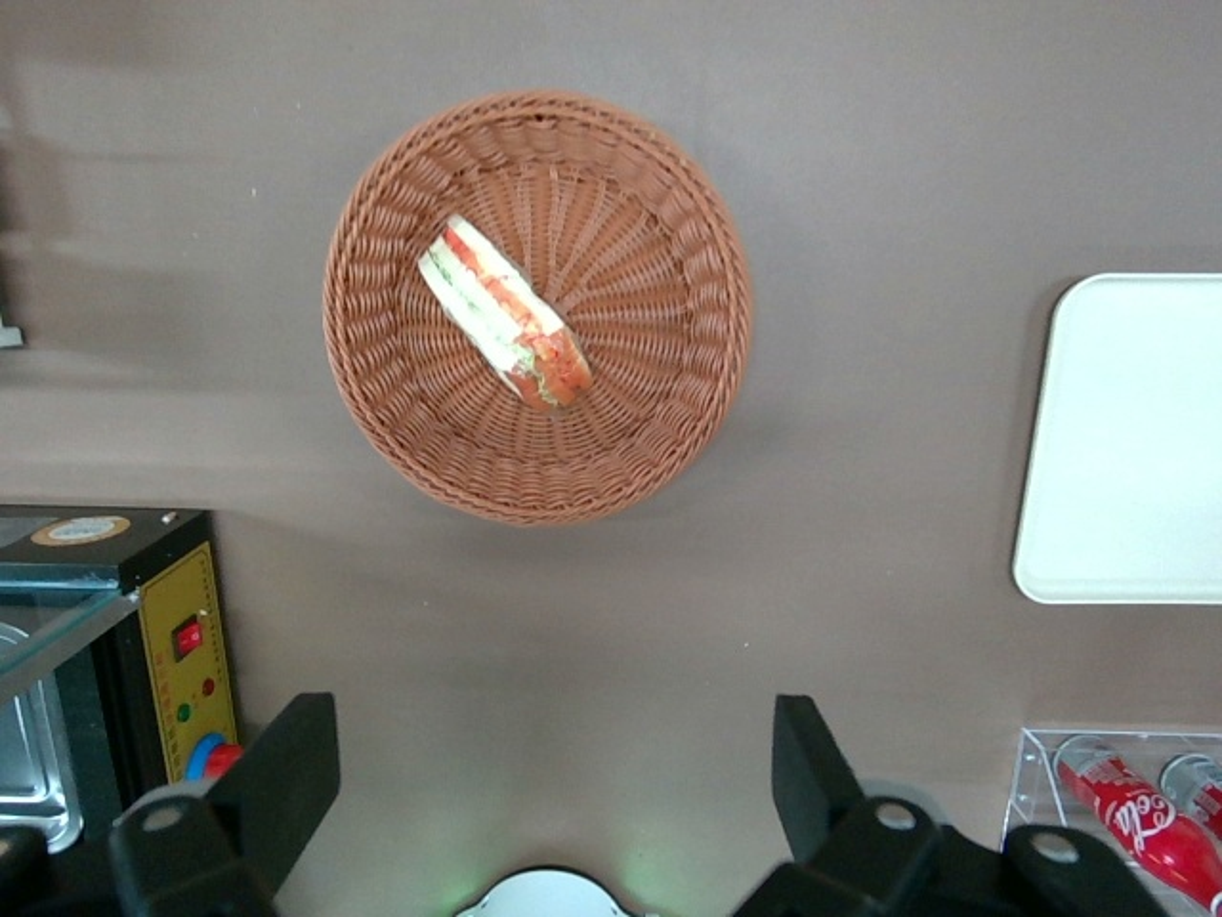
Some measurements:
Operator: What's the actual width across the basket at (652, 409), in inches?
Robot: 11.3 inches
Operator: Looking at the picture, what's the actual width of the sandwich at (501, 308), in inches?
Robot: 1.9 inches
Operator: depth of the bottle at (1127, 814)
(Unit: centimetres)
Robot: 57.6 centimetres
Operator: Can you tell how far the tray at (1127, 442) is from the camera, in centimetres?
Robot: 58.0 centimetres
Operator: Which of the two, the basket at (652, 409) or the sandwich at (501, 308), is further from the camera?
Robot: The basket
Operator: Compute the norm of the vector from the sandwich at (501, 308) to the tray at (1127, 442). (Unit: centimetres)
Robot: 49.6 centimetres
